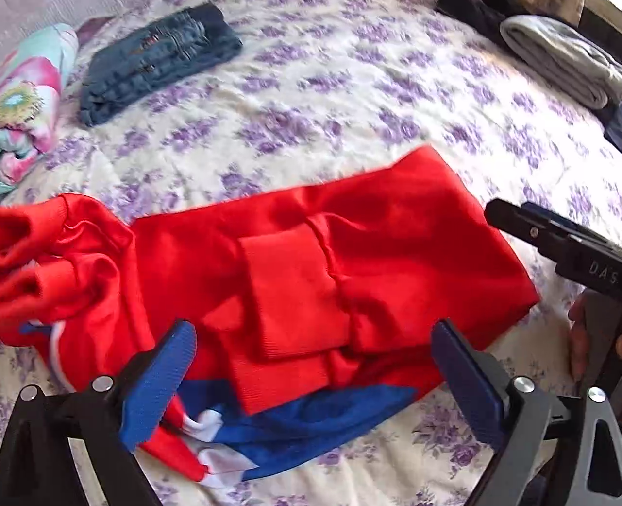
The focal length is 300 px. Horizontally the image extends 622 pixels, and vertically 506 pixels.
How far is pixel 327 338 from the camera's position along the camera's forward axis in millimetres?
163

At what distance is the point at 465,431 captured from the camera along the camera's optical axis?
149 mm

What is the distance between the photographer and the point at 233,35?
1.090 feet

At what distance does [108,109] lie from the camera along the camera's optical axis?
0.991 ft

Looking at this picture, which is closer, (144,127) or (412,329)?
(412,329)

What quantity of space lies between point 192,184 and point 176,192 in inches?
0.61

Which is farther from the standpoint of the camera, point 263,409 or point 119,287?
point 119,287

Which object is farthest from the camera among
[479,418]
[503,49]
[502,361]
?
[503,49]

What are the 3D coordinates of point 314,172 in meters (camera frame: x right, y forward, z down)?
(0.003, 0.242, -0.066)

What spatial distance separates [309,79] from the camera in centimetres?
30.1

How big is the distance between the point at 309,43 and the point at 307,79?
111mm

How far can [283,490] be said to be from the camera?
5.44 inches

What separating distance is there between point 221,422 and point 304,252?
0.385ft

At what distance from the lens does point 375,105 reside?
0.913 ft

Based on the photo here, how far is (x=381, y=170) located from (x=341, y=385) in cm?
14.5

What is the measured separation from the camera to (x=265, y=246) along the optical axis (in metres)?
0.184

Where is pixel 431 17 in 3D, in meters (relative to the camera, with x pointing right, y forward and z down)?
(0.244, 0.426, -0.470)
